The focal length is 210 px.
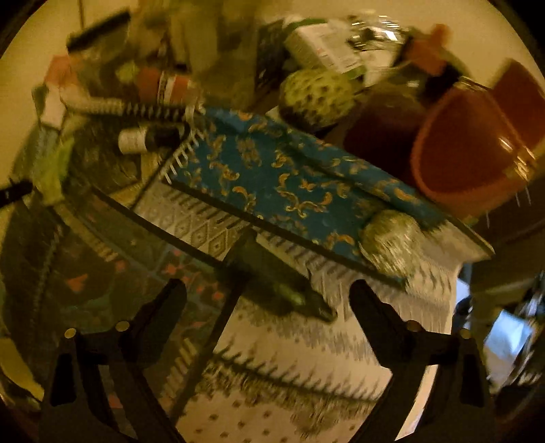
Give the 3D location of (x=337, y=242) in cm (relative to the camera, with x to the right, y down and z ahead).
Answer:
(5.8, 1.4, 16.6)

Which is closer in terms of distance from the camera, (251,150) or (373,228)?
(373,228)

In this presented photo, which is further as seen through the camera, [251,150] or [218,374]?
[251,150]

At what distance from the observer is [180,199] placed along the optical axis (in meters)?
0.170

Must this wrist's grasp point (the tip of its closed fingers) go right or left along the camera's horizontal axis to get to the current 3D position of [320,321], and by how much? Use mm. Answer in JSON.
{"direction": "right", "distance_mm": 40}

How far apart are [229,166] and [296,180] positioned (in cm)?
6.2

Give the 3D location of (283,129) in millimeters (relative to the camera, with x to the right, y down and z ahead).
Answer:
(15, -86, 174)

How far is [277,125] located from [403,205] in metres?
0.135

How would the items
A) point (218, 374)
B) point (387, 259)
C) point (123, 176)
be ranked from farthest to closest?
1. point (123, 176)
2. point (387, 259)
3. point (218, 374)

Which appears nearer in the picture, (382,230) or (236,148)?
(382,230)

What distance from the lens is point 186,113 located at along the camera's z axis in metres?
0.175

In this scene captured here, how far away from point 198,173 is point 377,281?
185mm

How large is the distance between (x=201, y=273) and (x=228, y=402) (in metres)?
0.109

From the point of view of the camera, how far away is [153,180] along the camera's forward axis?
0.572ft

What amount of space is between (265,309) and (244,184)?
104mm

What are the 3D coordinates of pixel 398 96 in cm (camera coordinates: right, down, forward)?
(13.0, -12.7, 14.7)

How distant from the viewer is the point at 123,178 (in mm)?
174

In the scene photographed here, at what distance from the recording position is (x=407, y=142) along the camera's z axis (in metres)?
0.160

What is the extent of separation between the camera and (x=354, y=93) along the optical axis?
0.580 feet

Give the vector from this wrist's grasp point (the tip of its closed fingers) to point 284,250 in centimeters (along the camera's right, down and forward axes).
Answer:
(1.3, -1.7, 3.2)

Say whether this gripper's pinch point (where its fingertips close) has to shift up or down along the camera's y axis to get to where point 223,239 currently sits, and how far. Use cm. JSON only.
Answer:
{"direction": "up", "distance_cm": 2.6}

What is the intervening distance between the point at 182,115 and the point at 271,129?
3.58 inches

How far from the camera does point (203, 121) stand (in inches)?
7.13

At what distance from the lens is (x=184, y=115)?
0.576ft

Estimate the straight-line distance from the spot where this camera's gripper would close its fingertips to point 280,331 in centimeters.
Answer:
4.5

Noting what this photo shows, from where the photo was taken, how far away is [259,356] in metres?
0.135

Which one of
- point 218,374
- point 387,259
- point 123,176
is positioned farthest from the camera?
point 123,176
